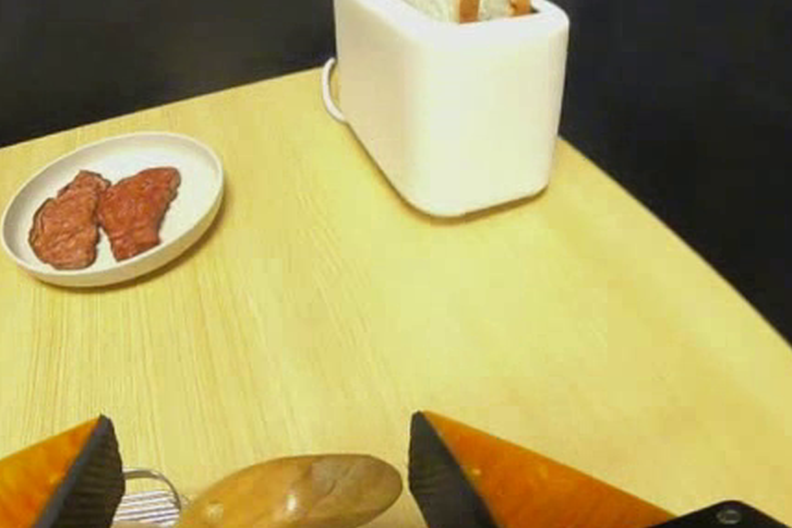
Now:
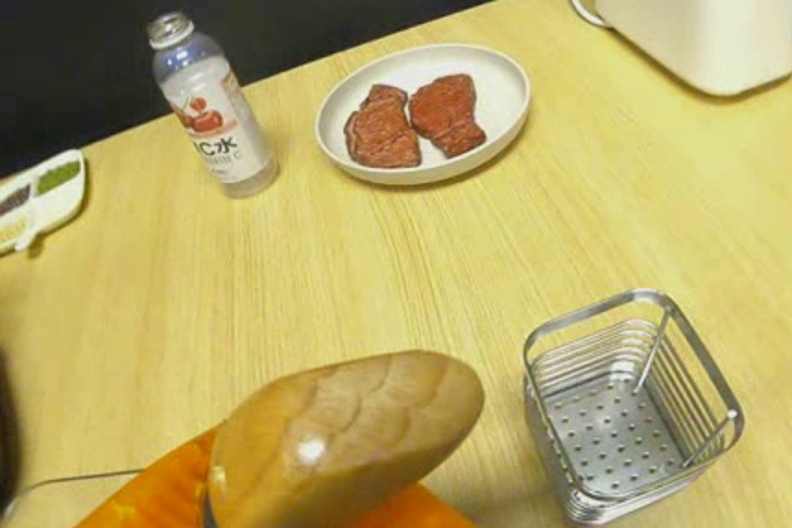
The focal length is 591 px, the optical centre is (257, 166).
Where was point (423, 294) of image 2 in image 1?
[42, 403]
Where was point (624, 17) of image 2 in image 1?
[358, 114]
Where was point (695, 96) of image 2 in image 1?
[411, 214]
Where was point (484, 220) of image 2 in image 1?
[131, 334]
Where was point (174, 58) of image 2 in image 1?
out of view
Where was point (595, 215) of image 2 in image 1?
[243, 342]
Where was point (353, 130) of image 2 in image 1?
[40, 219]
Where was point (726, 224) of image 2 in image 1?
[396, 371]
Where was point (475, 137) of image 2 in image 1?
[147, 242]
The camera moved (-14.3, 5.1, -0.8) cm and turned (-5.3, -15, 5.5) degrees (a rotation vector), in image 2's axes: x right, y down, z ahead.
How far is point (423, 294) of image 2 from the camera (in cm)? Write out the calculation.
Same point in image 1: (42, 403)
Lens distortion: too large to triangulate
Depth ≈ 38.4 cm
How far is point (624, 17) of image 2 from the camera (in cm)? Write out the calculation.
Same point in image 1: (358, 114)
Lens distortion: too large to triangulate
Depth ≈ 48.2 cm
